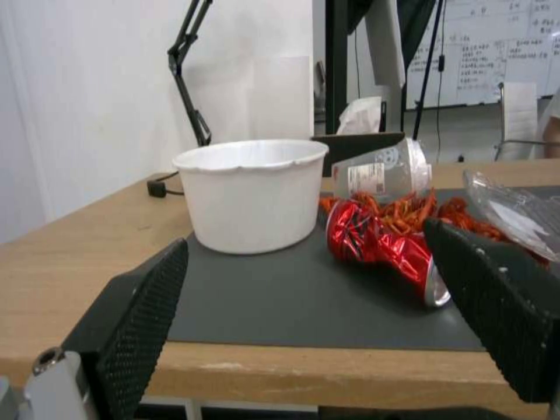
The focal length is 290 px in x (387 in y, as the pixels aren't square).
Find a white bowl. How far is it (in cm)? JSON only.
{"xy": [251, 191], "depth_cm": 33.1}
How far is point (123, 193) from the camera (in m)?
0.691
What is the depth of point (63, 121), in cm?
87.8
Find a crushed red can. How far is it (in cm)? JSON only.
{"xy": [359, 237], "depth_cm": 30.2}
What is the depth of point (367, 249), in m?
0.288
